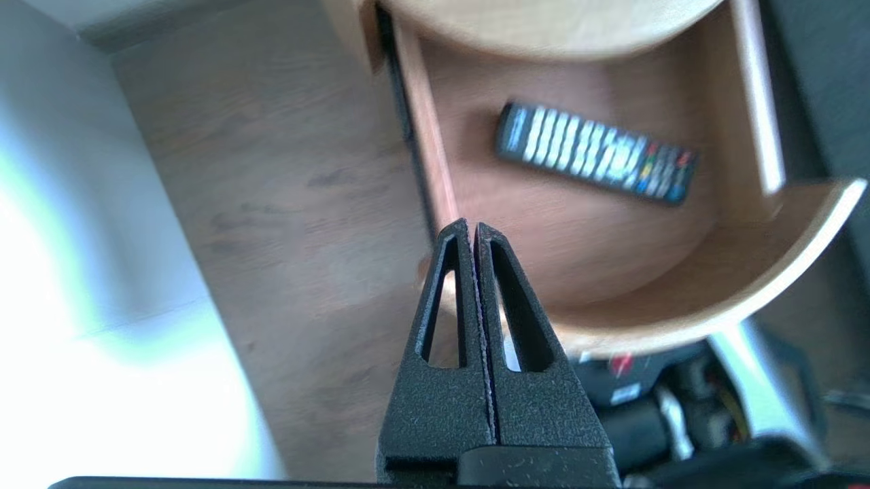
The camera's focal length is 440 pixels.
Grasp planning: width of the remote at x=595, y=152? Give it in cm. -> 5.3
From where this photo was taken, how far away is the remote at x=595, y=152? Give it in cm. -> 39.3
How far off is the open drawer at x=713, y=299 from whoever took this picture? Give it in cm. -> 33.6
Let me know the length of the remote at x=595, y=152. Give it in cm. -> 18.3
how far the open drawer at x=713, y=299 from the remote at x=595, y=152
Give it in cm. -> 15.6
